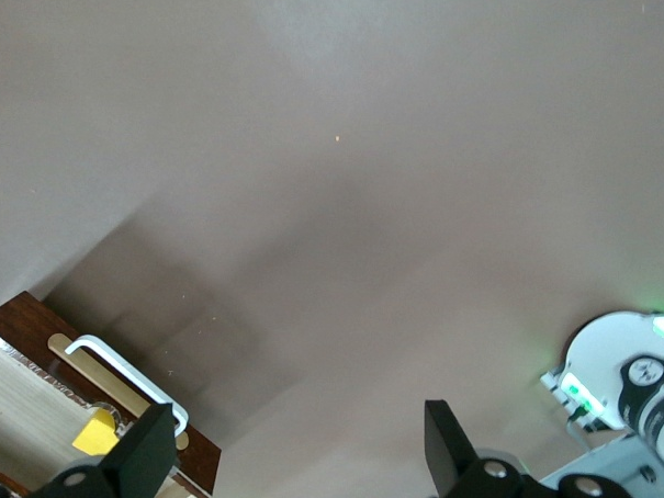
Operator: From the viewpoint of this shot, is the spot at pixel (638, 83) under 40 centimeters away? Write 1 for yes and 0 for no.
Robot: 0
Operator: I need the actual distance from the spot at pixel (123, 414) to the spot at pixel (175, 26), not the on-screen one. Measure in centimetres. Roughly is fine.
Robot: 45 centimeters.
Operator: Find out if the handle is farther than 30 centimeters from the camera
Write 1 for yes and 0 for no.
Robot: 1
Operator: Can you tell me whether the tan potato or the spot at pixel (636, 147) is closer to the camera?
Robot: Not in frame.
